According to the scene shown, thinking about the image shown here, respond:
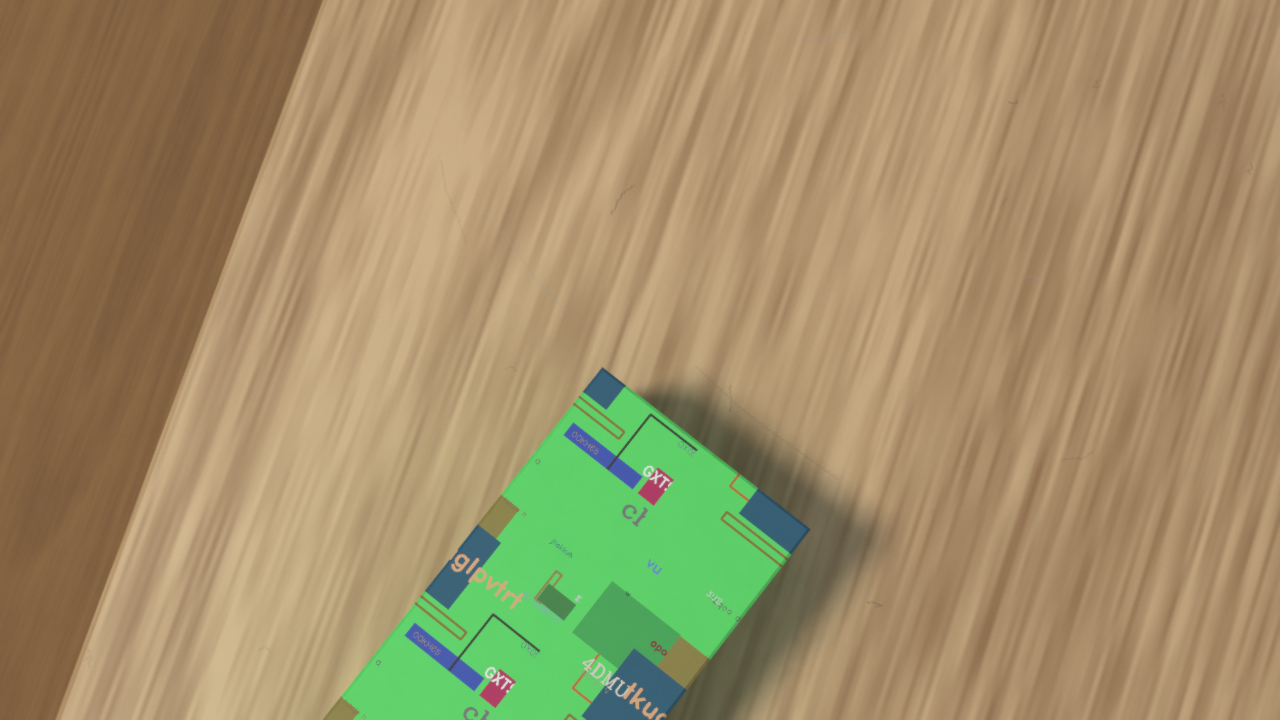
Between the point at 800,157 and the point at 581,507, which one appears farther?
the point at 800,157

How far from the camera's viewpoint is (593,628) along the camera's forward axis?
55.7 centimetres

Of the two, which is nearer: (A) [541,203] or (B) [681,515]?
(B) [681,515]

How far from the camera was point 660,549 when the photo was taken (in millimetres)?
560

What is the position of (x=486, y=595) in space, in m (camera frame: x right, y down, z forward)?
(-0.042, 0.064, 0.558)

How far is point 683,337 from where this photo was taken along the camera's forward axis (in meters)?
0.637

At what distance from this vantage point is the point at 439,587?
55.8cm

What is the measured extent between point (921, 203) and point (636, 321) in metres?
0.097

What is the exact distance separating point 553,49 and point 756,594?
0.642ft

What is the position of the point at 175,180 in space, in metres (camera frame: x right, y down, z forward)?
(-0.304, -0.117, 1.339)

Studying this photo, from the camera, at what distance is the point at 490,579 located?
0.559 meters

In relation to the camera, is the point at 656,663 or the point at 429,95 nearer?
the point at 656,663

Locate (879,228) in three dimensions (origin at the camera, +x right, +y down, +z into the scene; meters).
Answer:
(0.075, -0.041, 0.641)

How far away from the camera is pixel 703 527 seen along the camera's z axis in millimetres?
560

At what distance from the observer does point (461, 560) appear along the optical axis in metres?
0.559

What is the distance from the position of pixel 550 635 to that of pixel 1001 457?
6.36 inches

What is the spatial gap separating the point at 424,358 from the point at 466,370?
14 millimetres

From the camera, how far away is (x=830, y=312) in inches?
25.11

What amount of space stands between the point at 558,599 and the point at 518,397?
0.311 ft

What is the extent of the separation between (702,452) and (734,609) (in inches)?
1.72

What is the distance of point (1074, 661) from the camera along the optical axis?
2.044 ft
